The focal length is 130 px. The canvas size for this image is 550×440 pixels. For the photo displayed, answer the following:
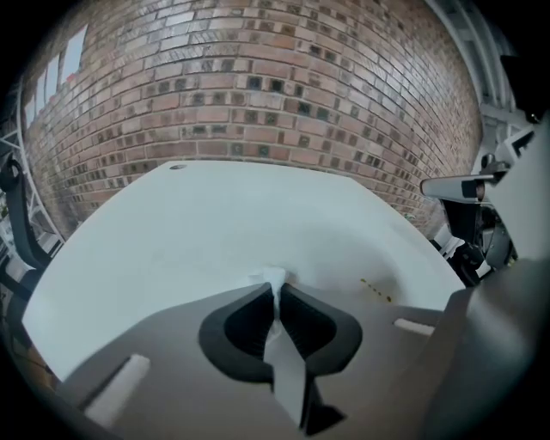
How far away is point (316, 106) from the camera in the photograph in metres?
0.38

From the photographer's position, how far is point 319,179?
0.43 meters

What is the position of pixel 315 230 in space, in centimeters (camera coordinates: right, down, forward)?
(6.3, 1.7, 19.4)

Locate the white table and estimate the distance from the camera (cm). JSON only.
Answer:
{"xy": [197, 232], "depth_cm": 15.5}

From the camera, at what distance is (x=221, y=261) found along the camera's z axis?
0.13m

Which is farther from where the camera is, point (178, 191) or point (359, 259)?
point (178, 191)

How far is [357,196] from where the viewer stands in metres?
0.36

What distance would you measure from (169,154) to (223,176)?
32.5cm

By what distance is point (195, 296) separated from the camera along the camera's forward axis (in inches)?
3.70

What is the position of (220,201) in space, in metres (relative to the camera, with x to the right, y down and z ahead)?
(-0.098, -0.032, 0.221)

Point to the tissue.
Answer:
(273, 278)

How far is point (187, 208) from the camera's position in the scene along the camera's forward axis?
0.19m

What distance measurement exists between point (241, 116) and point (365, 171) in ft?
2.06

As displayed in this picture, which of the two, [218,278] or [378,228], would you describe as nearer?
[218,278]

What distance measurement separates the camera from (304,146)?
470 mm

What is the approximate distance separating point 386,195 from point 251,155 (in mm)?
856

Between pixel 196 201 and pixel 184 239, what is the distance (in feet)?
0.31

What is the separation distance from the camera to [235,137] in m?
0.42
